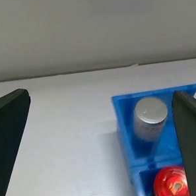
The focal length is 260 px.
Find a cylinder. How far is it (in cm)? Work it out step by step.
Position in the image: (151, 113)
Opposite edges: (150, 96), (150, 142)
Size in pixels = 142 − 96 = 46 px
Real size ≈ 8.3 cm
Distance = focal length × real size ÷ size in pixels = 260 × 8.3 ÷ 46 = 46.9 cm
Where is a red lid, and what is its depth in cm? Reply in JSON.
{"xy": [173, 189], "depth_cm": 37.0}
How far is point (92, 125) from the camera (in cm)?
60.2
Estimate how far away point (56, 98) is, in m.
0.653
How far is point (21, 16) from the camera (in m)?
0.590
